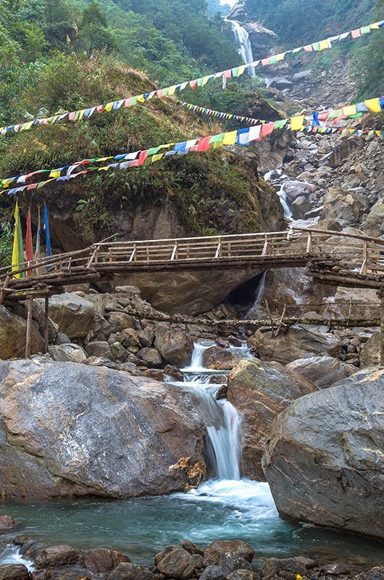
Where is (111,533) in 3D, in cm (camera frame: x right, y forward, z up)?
(-120, 770, -360)

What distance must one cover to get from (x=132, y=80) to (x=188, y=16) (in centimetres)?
4047

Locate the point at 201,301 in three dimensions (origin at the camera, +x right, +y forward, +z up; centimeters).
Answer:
(41, 2183, -50)

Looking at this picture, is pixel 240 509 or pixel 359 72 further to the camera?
pixel 359 72

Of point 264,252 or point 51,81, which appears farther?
point 51,81

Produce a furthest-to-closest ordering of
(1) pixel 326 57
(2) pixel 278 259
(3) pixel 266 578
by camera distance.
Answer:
(1) pixel 326 57, (2) pixel 278 259, (3) pixel 266 578

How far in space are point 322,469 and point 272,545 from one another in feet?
4.21

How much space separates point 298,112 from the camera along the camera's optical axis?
2247 inches

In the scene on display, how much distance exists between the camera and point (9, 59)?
2830cm

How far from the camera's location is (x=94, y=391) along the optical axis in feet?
34.4

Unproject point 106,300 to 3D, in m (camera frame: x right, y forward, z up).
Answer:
(-3.11, 18.81, -0.38)

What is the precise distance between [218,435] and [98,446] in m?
2.85

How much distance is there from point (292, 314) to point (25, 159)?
1299cm

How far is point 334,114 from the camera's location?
11.7m

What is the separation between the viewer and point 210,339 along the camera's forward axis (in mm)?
19609

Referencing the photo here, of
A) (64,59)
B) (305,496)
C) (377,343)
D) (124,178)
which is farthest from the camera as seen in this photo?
(64,59)

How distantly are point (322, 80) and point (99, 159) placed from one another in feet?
195

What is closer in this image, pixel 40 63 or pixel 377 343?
pixel 377 343

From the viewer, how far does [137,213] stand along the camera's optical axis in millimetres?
21375

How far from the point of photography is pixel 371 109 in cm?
1026

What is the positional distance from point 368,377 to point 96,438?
5.06m

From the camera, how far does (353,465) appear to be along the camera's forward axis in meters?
7.29

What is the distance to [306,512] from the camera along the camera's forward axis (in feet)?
26.1
